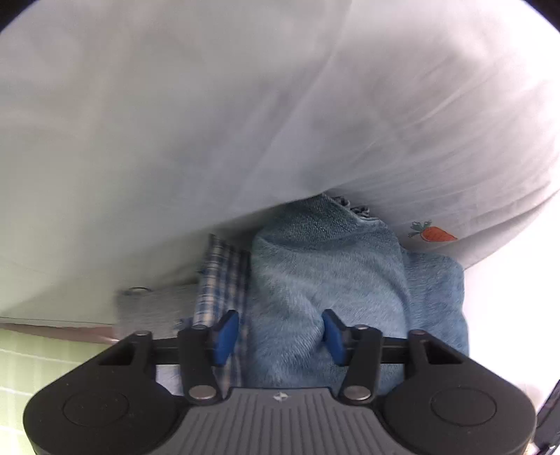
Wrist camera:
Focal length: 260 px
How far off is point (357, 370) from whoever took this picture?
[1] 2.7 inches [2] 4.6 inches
1
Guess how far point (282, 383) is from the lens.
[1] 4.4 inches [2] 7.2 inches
1
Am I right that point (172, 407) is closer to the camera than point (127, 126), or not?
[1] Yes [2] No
1
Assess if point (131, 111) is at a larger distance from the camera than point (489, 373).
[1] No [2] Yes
2
